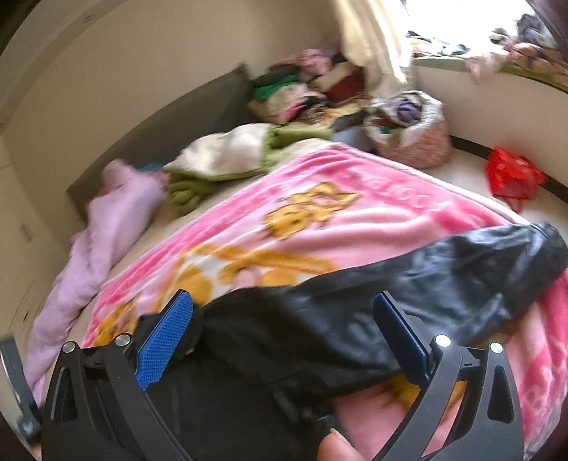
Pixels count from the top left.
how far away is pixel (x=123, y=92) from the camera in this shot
4.6 feet
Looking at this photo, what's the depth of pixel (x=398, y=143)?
3.8 feet
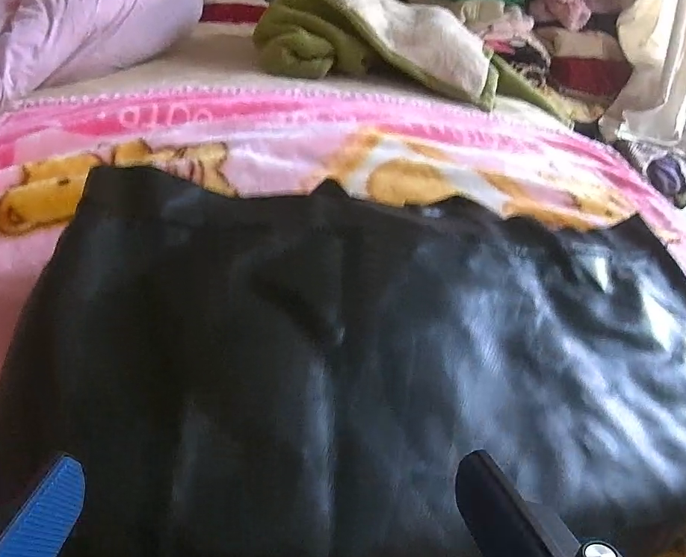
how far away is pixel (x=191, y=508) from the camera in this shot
0.4 feet
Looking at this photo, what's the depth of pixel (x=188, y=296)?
0.6 feet
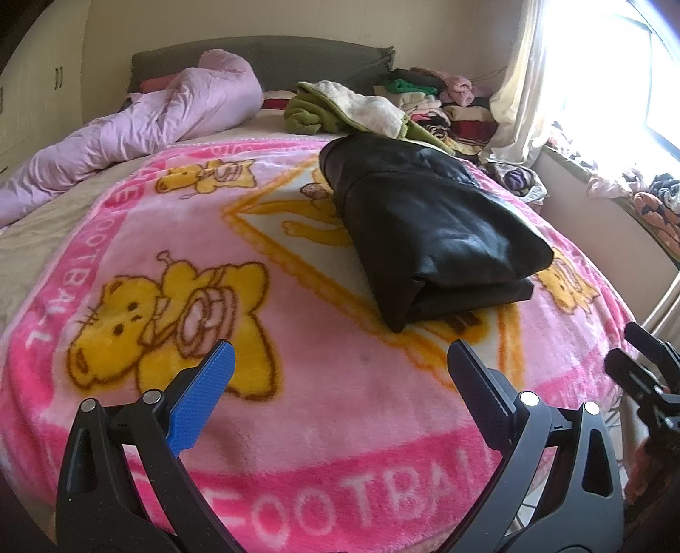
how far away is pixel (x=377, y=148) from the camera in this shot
1.1 feet
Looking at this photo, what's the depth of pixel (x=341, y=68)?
5.2 feet
